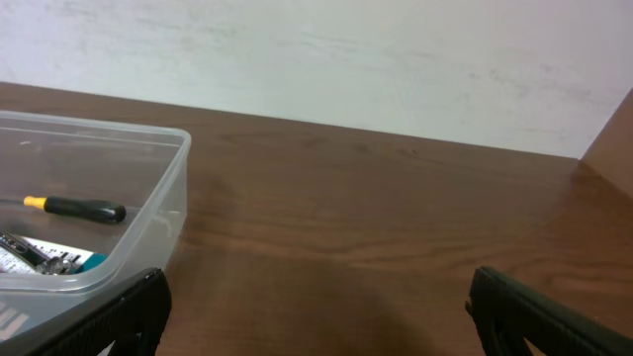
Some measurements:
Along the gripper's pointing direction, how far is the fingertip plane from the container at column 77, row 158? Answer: 22.6cm
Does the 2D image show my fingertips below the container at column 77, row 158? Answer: Yes
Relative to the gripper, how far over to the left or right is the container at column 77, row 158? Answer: Left 24.0cm
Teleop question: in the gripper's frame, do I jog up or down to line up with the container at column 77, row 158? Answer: Down
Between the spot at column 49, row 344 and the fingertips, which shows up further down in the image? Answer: The spot at column 49, row 344
